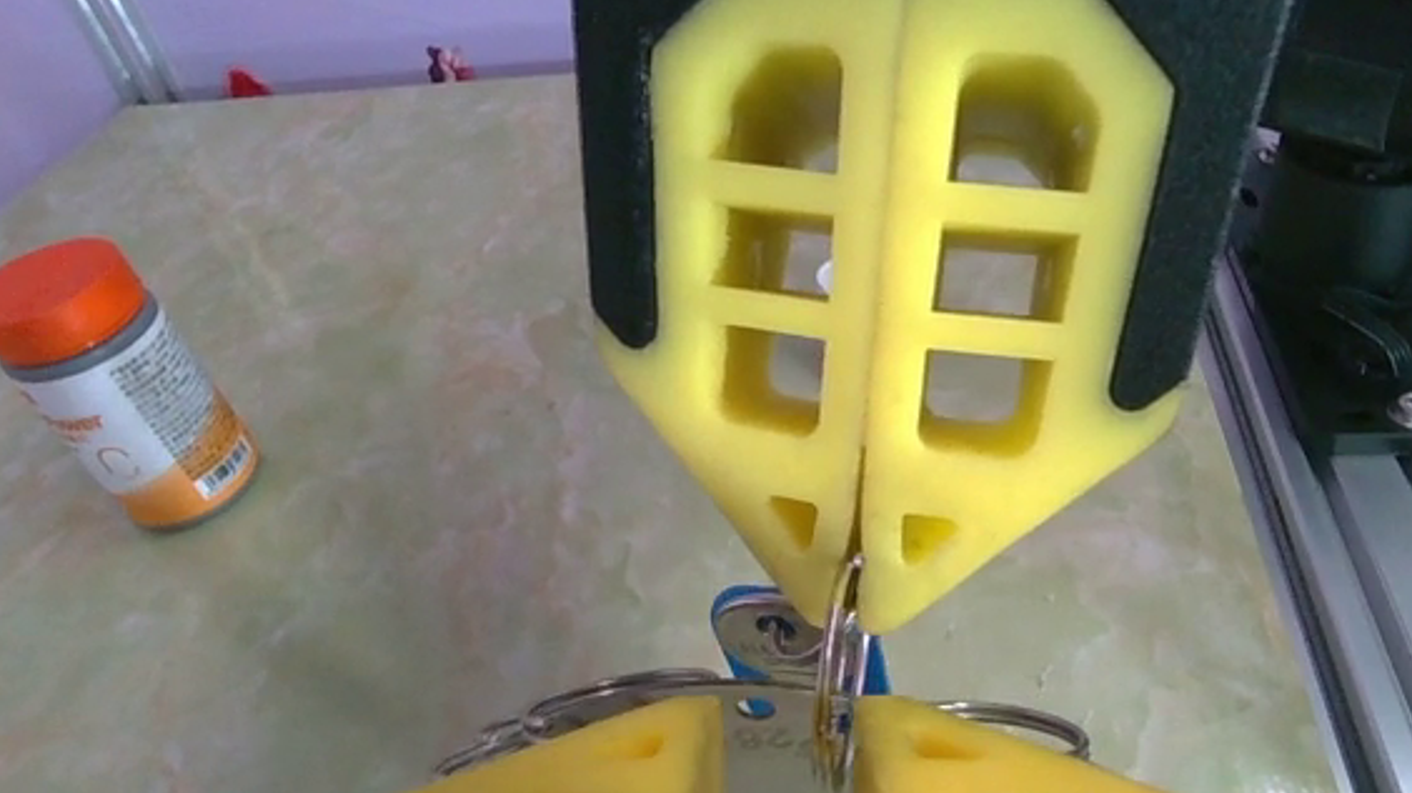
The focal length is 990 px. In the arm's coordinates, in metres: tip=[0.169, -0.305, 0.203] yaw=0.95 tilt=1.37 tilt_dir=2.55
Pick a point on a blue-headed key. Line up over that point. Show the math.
Blue-headed key: at (769, 634)
Where the gripper would land: (785, 681)
Offset right in the picture ≈ -0.003 m
Offset up in the picture ≈ 0.011 m
Picture right, in the arm's axes = (cos(yaw), sin(yaw)) = (cos(0.95), sin(0.95)) = (0.582, 0.813)
Picture up, in the arm's axes = (-sin(yaw), cos(yaw)) = (-0.813, 0.582)
Move = offset right * picture right + offset up * picture up = -0.003 * (0.582, 0.813) + 0.011 * (-0.813, 0.582) = (-0.011, 0.004) m
Target = tip + move = (0.169, -0.305) + (-0.011, 0.004) = (0.158, -0.301) m
Distance to move = sqrt((-0.011)^2 + 0.004^2) = 0.012 m
Lined up before the move (within 0.02 m)? 0.012 < 0.02, so yes
